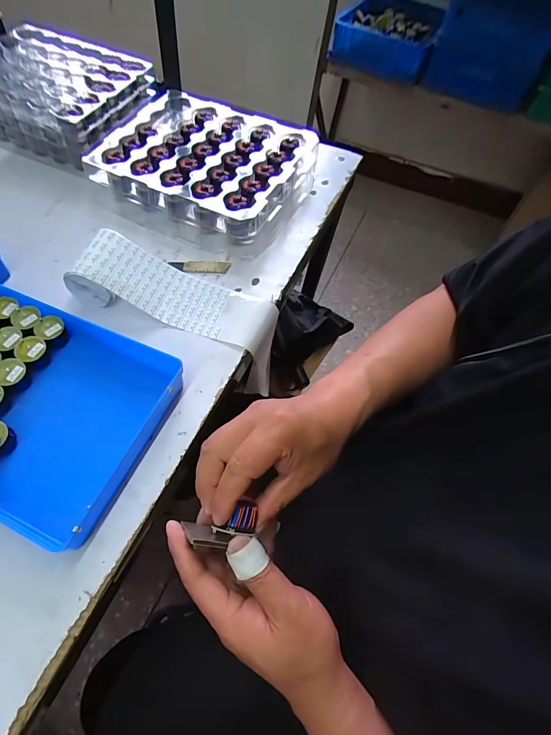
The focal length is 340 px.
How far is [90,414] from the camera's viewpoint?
1.236 feet

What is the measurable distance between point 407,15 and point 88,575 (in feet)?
6.299

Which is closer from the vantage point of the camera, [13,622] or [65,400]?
[13,622]

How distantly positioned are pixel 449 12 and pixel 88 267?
1.459 m

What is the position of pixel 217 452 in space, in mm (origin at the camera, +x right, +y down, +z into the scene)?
(-46, 67, 249)

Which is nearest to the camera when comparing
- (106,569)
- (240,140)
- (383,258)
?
(106,569)

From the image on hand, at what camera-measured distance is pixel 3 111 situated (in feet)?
1.947

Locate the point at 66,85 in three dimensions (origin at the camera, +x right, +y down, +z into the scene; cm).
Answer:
(-38.1, -49.5, 64.5)

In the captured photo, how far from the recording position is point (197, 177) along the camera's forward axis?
1.803 ft

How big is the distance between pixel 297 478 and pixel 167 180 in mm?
492

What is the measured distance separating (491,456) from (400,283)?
1546 millimetres

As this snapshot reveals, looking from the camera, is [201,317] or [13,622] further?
[201,317]

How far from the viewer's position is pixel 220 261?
53.6cm

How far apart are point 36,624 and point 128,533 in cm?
10.8

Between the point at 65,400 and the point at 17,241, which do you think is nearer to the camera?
the point at 65,400

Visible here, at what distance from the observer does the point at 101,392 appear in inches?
15.52

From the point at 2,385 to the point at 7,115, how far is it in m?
0.529

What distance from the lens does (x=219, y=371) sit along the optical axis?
430 mm

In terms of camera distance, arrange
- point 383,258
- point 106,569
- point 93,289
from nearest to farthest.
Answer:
1. point 106,569
2. point 93,289
3. point 383,258

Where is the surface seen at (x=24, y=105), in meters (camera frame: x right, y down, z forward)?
(-0.426, -0.430, 0.590)

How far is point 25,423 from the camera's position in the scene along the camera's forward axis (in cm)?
34.4

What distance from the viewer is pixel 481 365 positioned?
0.292 meters

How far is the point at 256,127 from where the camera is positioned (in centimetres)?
63.1
